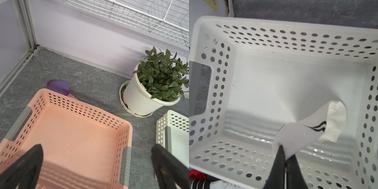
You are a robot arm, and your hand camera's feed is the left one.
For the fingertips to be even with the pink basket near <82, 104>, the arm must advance 22.4 cm.
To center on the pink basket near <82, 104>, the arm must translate left.
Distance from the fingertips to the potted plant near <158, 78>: 36.1 cm.
